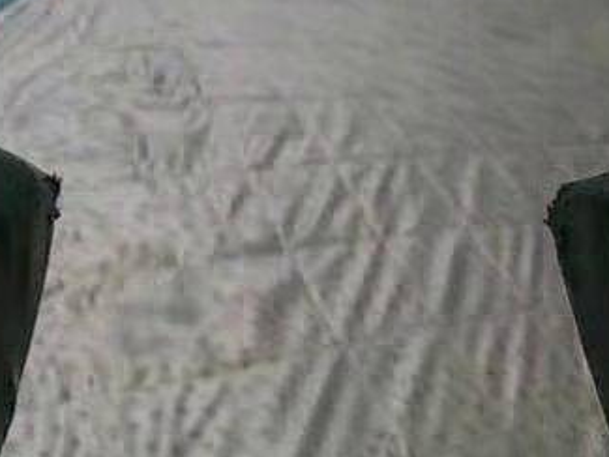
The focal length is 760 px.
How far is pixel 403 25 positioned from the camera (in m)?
0.930

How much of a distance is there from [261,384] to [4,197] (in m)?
0.468

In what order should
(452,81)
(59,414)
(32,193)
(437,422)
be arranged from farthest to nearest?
1. (452,81)
2. (437,422)
3. (59,414)
4. (32,193)

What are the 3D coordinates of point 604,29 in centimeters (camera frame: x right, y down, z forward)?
(42.0, -28.1, 109.4)

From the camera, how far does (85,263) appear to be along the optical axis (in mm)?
555

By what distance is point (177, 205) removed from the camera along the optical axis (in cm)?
62.1

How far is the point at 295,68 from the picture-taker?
0.802 m

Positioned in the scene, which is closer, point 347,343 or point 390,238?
point 347,343

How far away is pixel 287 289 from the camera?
59.8 centimetres

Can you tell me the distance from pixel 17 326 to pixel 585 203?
0.230ft

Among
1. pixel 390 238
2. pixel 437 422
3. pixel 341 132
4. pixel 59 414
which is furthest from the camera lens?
pixel 341 132

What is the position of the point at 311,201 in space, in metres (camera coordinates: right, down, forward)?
(0.006, -0.024, 0.673)

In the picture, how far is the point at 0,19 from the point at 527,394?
1.886 ft

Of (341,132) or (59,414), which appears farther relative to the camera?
(341,132)

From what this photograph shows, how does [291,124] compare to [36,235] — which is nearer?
[36,235]

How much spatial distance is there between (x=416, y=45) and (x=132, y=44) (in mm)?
344

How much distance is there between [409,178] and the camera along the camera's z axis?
73.4cm

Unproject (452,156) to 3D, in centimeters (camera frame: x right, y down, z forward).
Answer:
(14.7, -7.3, 78.1)

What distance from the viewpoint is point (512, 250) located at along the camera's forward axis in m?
0.712

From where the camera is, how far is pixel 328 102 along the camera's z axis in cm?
78.0

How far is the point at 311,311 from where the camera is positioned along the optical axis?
0.591 metres

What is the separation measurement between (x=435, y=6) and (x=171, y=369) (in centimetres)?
65.7

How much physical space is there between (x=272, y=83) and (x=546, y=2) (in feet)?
1.732
